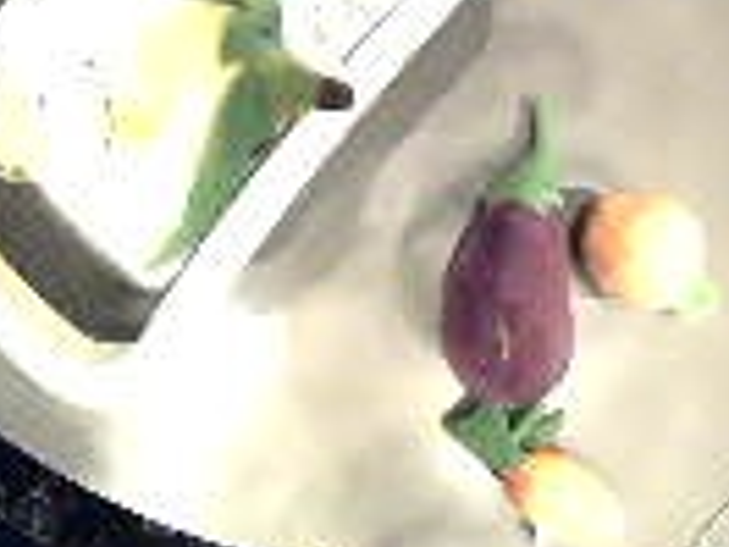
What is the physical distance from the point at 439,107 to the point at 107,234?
0.783 feet

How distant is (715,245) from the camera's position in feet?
1.05

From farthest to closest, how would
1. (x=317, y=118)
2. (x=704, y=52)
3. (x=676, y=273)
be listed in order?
(x=704, y=52)
(x=676, y=273)
(x=317, y=118)

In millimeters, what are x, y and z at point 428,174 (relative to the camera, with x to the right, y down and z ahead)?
(45, -72, 292)

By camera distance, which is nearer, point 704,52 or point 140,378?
point 140,378

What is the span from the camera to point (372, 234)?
0.30 metres

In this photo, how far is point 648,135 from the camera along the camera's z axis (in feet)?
0.98

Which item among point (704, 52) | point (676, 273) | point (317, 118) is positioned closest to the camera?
point (317, 118)

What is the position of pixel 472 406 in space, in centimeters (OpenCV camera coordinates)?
(8.2, 10.7, 32.0)

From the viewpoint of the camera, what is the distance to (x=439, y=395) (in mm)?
317

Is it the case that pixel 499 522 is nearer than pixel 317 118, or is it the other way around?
pixel 317 118

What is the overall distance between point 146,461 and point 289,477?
115mm

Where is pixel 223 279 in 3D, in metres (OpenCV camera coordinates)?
(-0.058, 0.003, 0.172)

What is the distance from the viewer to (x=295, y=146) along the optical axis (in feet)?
0.54

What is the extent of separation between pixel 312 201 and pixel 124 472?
0.882ft

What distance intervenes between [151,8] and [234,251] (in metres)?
0.16

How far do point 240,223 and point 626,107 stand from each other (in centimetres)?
32.8

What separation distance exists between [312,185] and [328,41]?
0.10m

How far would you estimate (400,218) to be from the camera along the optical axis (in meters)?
0.30

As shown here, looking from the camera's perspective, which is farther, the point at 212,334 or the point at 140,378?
the point at 212,334

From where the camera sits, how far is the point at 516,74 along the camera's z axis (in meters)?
0.28

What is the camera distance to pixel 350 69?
160 millimetres

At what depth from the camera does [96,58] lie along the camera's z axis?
7.78 inches
